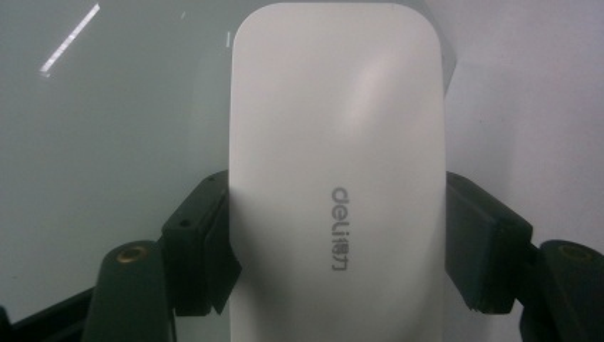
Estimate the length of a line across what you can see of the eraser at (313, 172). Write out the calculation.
Physical size: about 6.0 cm
Edges: (230, 172), (445, 172)
Apparent size = 445 - 230 = 215 px
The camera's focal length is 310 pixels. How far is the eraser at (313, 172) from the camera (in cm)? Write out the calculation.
Depth = focal length * physical size / apparent size = 310 * 6.0 / 215 = 8.7 cm
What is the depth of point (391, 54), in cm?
8.8
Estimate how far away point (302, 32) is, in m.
0.090
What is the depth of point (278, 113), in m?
0.087
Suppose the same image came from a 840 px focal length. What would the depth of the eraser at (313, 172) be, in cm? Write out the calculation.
Depth = focal length * physical size / apparent size = 840 * 6.0 / 215 = 23.4 cm
